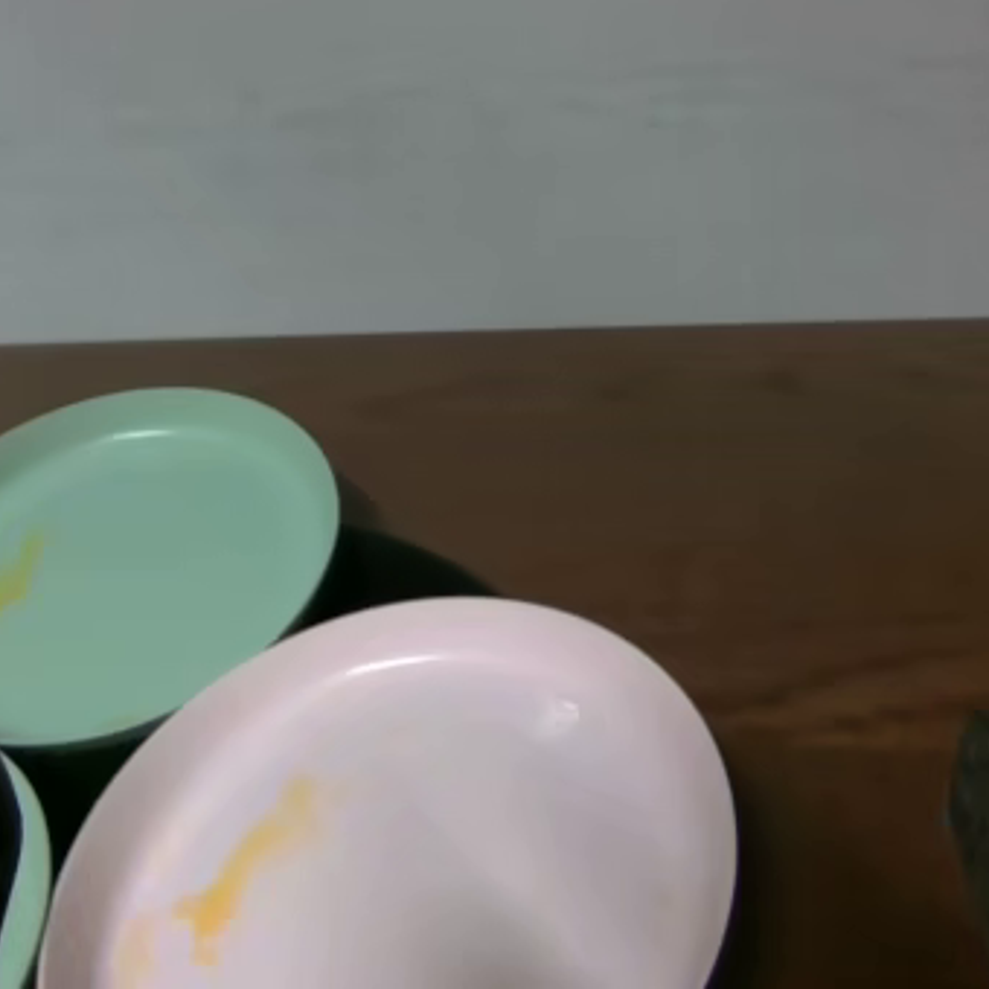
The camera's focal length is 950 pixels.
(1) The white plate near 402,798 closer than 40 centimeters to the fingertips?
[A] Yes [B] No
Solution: A
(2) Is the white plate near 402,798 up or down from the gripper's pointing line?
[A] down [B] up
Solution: A
